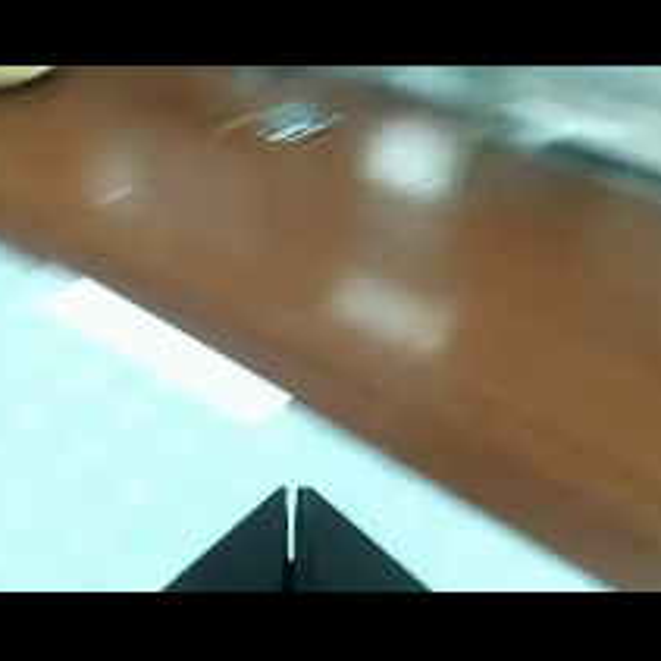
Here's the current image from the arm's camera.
- the surface at [314, 220] or the surface at [167, 487] farther away: the surface at [314, 220]
- the surface at [289, 289] distance from viewpoint: 91.9 cm
- depth reading for the surface at [540, 527]: 70.4 cm
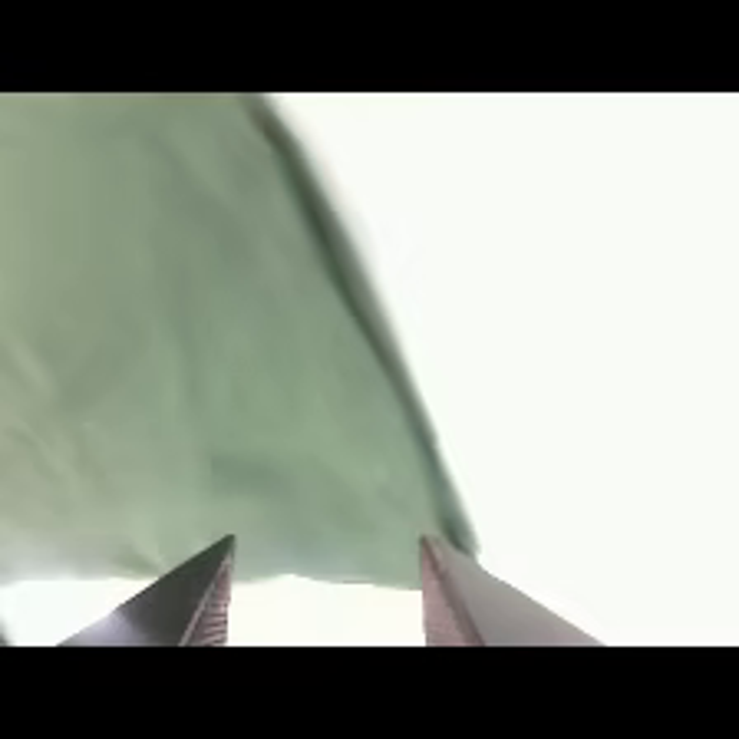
- the surface at [404, 407] or the surface at [156, 440] farther away: the surface at [156, 440]
- the surface at [235, 140] distance from viewpoint: 23.0 cm
- depth reading for the surface at [344, 268]: 22.7 cm
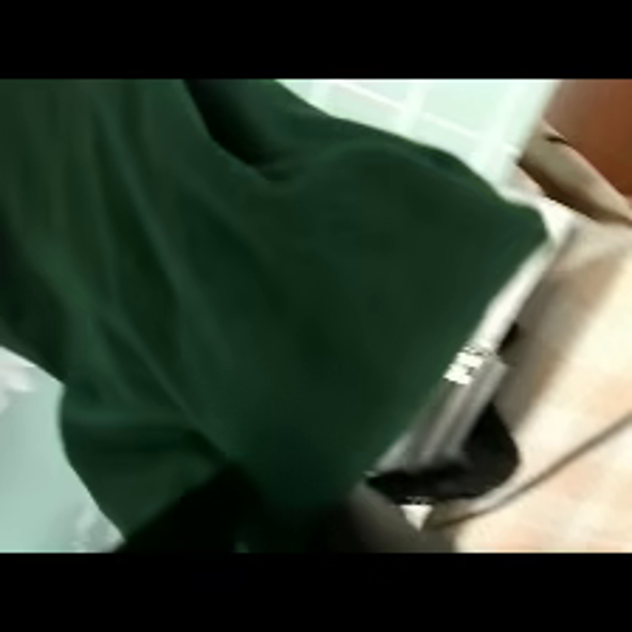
- the surface at [18, 466] or the surface at [385, 105] farther away: the surface at [18, 466]
- the surface at [630, 292] distance from viewpoint: 53.9 cm
- depth reading for the surface at [455, 131]: 40.3 cm
